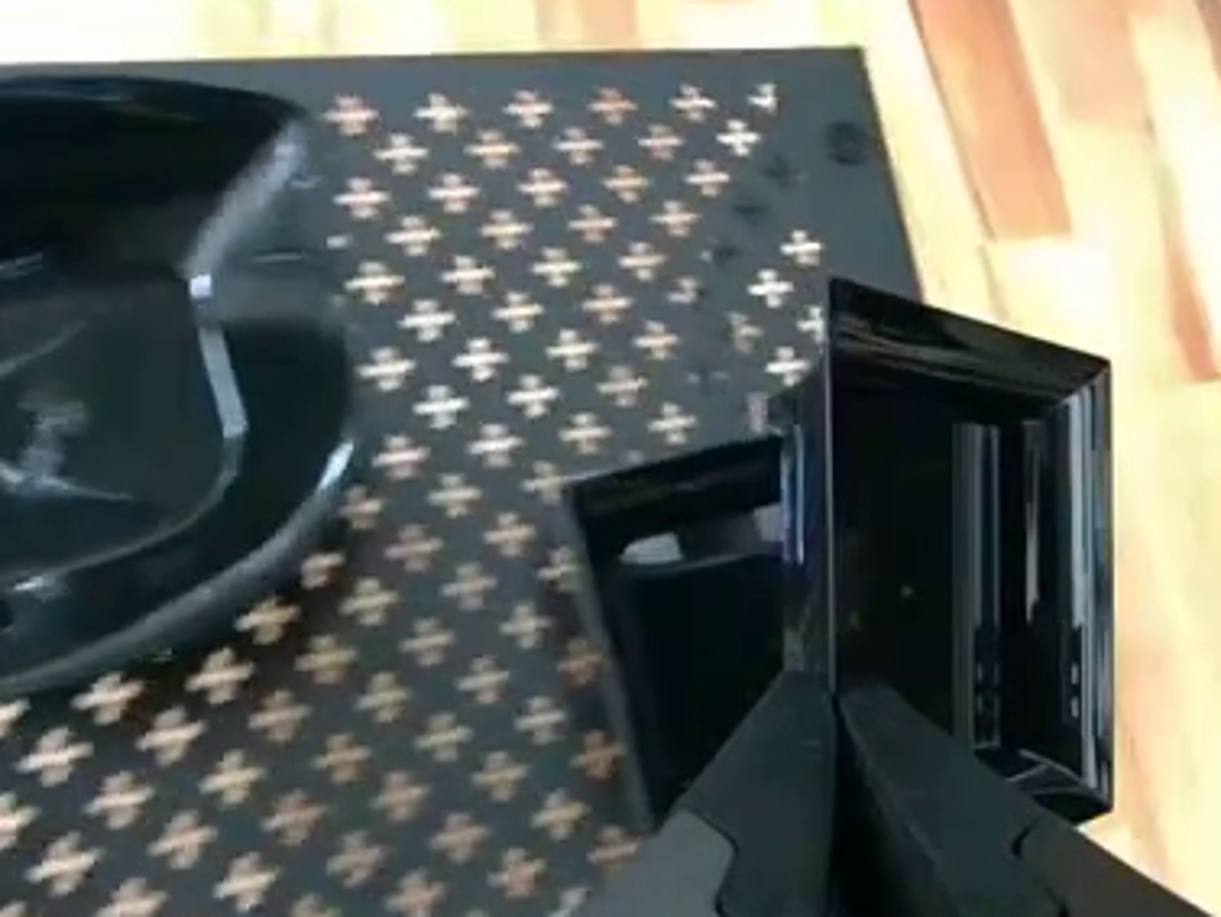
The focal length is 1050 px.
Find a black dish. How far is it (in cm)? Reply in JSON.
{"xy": [34, 364], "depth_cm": 15.8}
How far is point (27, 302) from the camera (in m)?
0.158
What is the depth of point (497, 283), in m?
0.189
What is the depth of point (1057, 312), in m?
0.386
